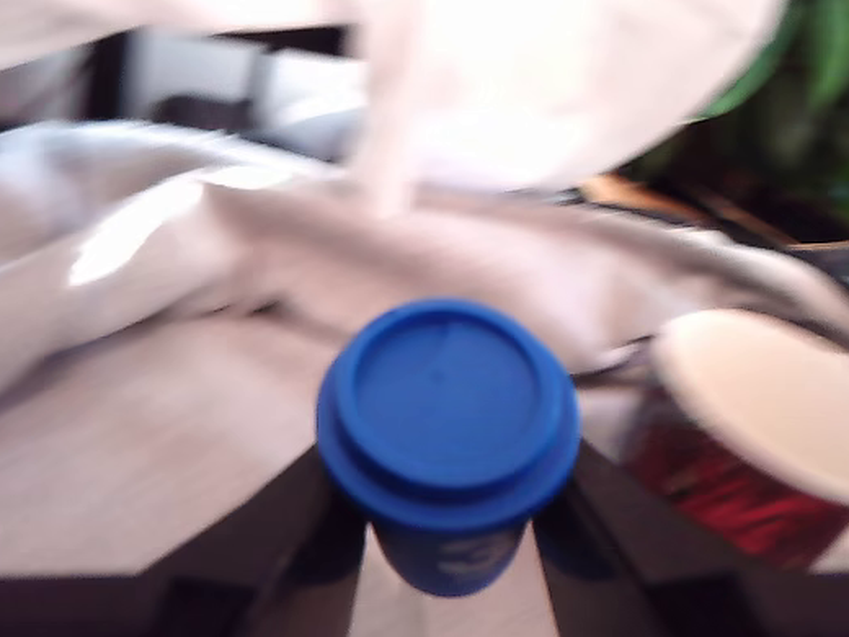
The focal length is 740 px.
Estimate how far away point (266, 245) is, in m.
0.299
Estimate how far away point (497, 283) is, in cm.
31.6
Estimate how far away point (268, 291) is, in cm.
29.7
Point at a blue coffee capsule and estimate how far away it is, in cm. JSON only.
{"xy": [449, 405], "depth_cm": 9.5}
